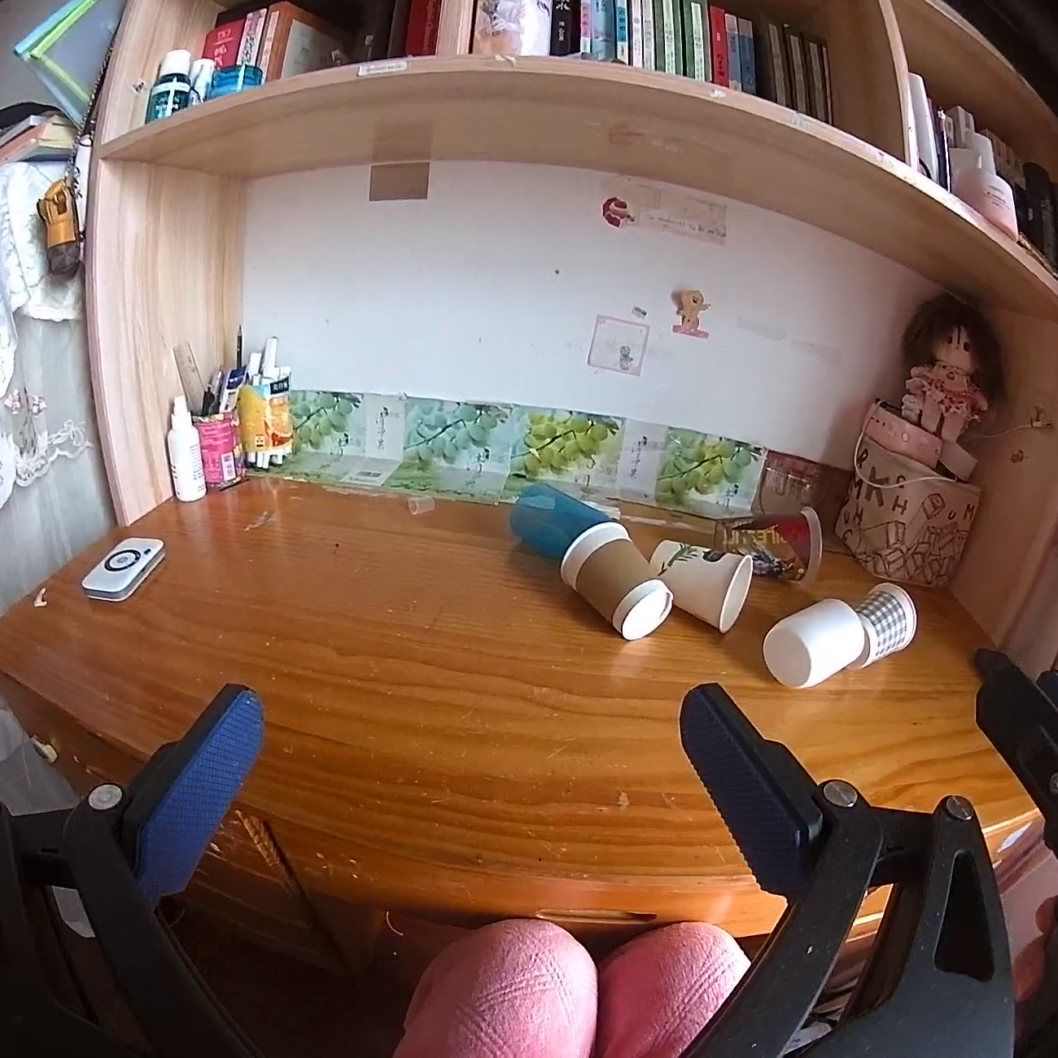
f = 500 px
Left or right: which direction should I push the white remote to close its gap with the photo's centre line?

right

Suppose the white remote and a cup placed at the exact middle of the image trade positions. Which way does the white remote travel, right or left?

right

